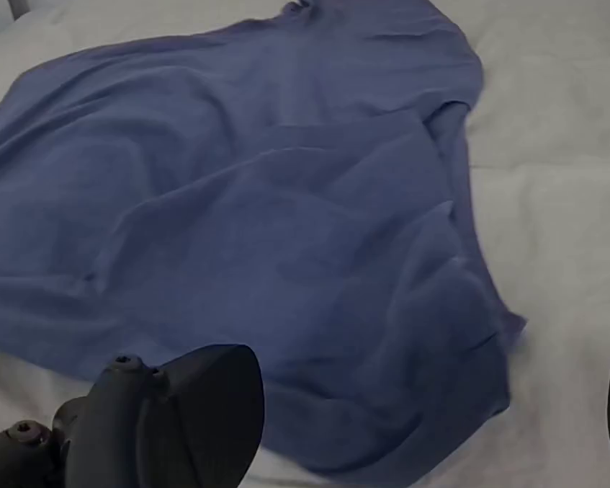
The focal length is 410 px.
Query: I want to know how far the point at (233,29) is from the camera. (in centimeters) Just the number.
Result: 44.6
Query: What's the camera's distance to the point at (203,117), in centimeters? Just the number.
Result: 32.1
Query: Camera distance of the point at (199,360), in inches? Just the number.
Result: 4.3
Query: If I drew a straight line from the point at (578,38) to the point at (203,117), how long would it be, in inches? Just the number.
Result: 14.6
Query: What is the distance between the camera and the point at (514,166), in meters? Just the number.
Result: 0.225
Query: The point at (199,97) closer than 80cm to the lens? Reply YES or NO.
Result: YES
